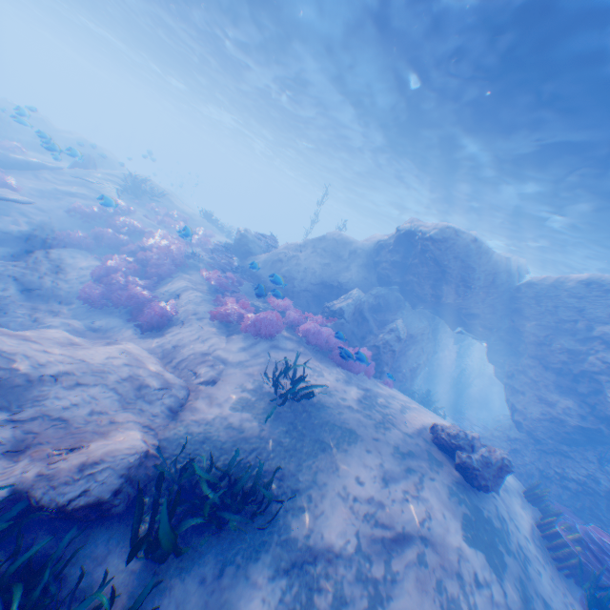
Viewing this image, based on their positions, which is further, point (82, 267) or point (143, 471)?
point (82, 267)

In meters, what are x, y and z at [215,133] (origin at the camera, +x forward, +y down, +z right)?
(52.62, -29.52, -15.38)

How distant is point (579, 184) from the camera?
12867mm

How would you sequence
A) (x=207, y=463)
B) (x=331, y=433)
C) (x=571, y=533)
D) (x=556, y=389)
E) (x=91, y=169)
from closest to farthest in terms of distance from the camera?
(x=207, y=463) → (x=331, y=433) → (x=571, y=533) → (x=556, y=389) → (x=91, y=169)

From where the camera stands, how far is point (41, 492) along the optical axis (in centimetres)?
398

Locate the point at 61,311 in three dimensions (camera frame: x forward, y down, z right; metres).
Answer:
(10.50, 0.21, -8.38)

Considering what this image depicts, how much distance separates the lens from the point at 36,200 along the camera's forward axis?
1503cm

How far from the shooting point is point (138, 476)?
16.1ft

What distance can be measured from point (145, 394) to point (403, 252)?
1249cm

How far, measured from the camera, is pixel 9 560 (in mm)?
3650

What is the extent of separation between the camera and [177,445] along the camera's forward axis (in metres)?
5.80

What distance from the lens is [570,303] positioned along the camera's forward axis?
12.1 m

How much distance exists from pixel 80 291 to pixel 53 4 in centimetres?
3987

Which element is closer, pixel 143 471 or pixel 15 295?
pixel 143 471

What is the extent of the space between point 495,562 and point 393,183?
2564cm

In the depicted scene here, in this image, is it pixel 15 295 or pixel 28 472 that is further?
pixel 15 295

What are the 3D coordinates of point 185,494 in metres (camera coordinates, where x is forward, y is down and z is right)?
(5.04, 3.13, -1.98)

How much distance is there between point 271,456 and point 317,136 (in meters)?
25.6

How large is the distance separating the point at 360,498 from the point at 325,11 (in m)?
15.7

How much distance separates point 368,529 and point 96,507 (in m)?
4.32

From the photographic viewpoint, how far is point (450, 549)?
18.4ft

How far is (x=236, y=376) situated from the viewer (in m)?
8.13

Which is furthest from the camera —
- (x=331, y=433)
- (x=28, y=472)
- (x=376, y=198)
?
(x=376, y=198)
